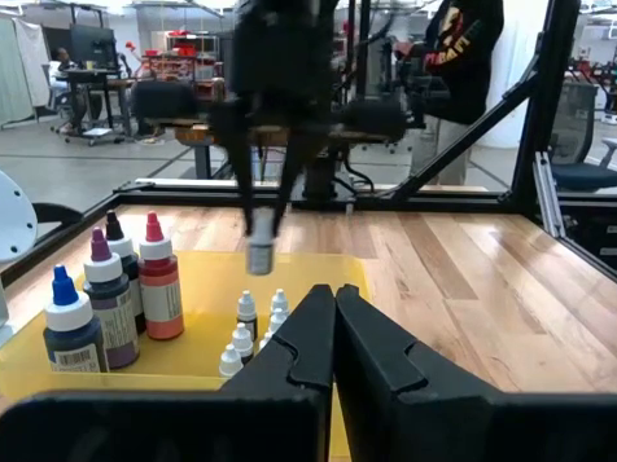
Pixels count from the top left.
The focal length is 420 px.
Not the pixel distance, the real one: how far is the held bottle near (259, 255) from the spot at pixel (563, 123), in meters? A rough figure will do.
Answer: 3.27 meters
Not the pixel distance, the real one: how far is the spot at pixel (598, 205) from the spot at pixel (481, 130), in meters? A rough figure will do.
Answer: 0.25 meters
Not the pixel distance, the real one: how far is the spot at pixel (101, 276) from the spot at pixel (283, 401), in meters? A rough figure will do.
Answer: 0.33 meters
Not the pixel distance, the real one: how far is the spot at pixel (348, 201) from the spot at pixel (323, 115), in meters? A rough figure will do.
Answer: 0.49 meters
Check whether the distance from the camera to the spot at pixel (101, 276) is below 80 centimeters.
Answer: yes
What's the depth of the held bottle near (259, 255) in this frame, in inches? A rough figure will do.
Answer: 12 inches
